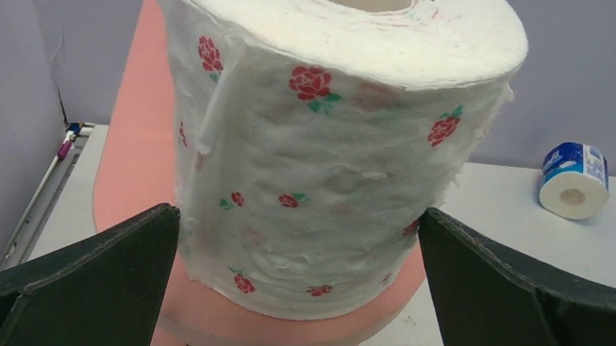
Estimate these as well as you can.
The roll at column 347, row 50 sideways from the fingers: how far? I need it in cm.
1.3 centimeters right.
